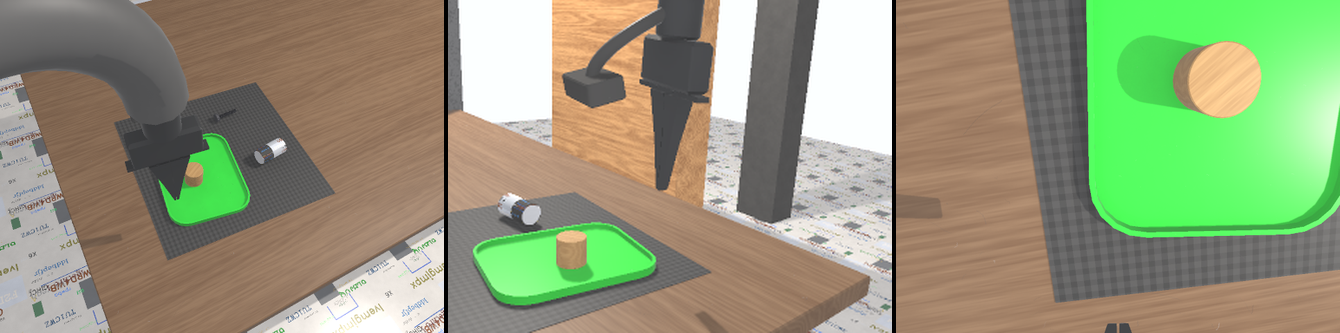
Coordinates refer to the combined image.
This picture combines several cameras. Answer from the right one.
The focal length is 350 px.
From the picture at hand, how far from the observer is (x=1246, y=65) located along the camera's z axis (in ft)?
0.560

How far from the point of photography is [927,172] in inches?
8.36

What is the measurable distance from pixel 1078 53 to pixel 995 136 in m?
0.069

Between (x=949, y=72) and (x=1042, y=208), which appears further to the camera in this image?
(x=1042, y=208)

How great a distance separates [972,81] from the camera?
0.660ft

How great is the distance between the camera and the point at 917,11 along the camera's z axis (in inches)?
7.51

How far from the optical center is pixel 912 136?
20.7 centimetres

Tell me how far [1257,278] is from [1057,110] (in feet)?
0.573

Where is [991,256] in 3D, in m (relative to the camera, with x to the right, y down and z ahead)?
(-0.082, 0.058, 0.228)

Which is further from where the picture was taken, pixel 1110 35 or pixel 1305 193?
pixel 1305 193

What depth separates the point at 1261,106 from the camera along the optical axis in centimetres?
21.1

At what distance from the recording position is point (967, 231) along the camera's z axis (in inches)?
8.79

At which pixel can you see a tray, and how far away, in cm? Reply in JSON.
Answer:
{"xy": [1202, 156], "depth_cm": 21.6}

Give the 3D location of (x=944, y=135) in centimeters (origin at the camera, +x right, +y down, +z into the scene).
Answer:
(-10.2, -1.9, 20.8)

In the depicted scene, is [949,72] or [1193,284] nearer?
[949,72]

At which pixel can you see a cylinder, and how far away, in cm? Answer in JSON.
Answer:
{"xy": [1218, 79], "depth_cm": 17.1}

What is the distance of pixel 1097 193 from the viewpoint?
212 mm

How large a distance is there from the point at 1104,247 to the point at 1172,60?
123mm

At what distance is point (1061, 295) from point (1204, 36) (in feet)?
0.608
